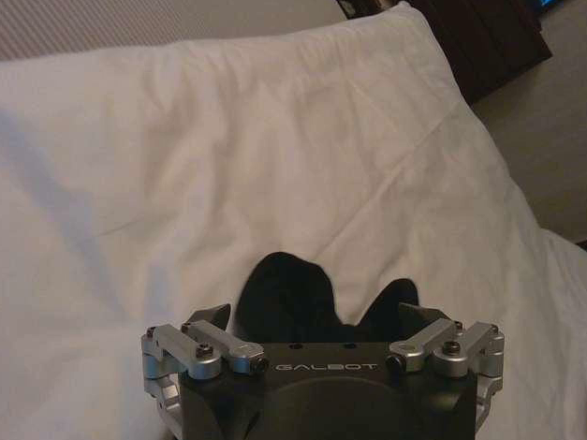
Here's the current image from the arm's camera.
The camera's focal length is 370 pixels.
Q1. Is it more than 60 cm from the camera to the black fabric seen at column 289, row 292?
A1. no

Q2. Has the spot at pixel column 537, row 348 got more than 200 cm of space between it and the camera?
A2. no

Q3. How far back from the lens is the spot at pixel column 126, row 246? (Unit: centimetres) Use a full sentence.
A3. The depth of the spot at pixel column 126, row 246 is 28.1 cm.

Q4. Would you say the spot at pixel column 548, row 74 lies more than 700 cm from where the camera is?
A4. no

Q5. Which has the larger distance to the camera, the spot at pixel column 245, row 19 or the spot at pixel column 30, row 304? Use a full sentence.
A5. Depth comparison of the spot at pixel column 245, row 19 and the spot at pixel column 30, row 304: the farther is the spot at pixel column 245, row 19.

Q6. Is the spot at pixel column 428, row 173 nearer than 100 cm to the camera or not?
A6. yes

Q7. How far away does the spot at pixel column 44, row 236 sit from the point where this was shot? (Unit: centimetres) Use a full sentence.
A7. The camera is separated from the spot at pixel column 44, row 236 by 24.9 cm.

